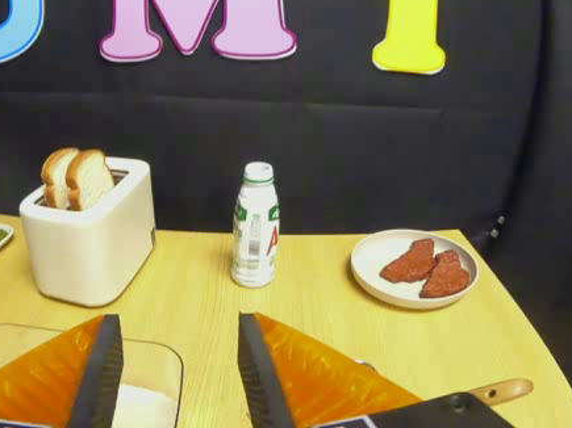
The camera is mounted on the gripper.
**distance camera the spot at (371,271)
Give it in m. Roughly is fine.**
0.65

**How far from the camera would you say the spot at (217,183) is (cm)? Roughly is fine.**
81

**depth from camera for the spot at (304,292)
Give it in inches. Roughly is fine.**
24

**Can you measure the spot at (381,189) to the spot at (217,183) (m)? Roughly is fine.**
0.34

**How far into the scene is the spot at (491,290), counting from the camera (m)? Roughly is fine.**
0.60

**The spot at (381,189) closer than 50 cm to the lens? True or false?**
false

